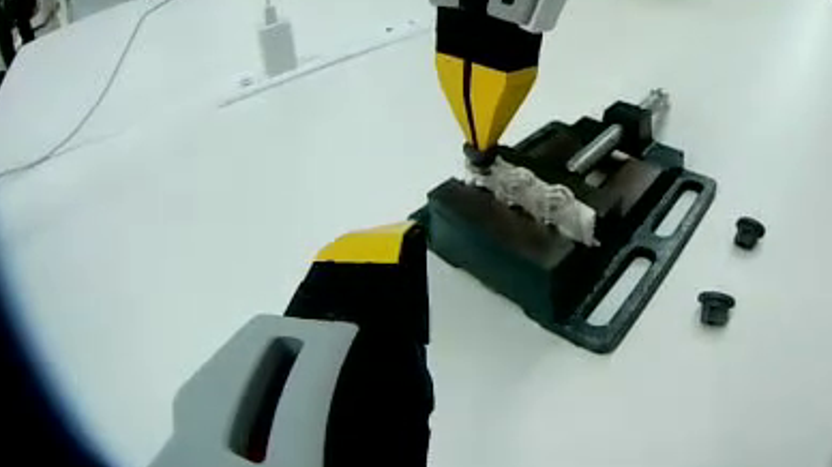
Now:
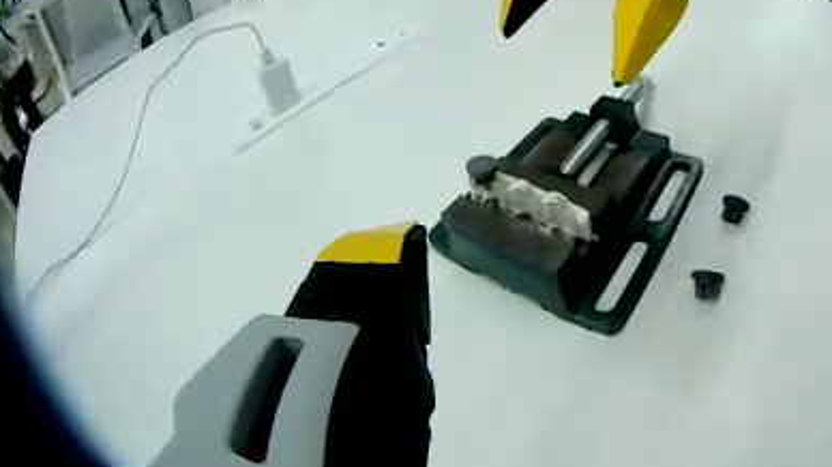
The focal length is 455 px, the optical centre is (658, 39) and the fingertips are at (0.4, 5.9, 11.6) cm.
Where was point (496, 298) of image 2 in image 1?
[481, 296]
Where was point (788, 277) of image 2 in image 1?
[797, 304]
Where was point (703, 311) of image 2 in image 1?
[709, 334]
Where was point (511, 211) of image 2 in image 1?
[507, 200]
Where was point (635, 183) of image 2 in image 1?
[644, 194]
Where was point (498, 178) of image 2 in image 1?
[497, 163]
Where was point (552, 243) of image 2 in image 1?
[548, 241]
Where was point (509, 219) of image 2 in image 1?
[503, 209]
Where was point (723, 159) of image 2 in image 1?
[739, 183]
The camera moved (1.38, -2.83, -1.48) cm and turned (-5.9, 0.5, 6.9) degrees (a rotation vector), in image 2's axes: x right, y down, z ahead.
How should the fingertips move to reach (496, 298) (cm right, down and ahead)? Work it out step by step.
Match in image 1: (481, 296)
Lens distortion: too large to triangulate
Estimated depth ~ 21.3 cm
Right of the camera ~ -9.1 cm
Down from the camera ~ 14.6 cm
Offset = (right, down, depth) - fingertips = (-9.1, 14.6, 21.3) - (0.4, 5.9, 11.6) = (-9.5, 8.7, 9.7) cm
Is that point where the fingertips would close? no
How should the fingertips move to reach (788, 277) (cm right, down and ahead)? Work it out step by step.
Match in image 1: (797, 304)
Lens distortion: too large to triangulate
Estimated depth ~ 23.1 cm
Right of the camera ~ 7.6 cm
Down from the camera ~ 13.9 cm
Offset = (right, down, depth) - fingertips = (7.6, 13.9, 23.1) - (0.4, 5.9, 11.6) = (7.2, 8.0, 11.5) cm
Is that point where the fingertips would close? no
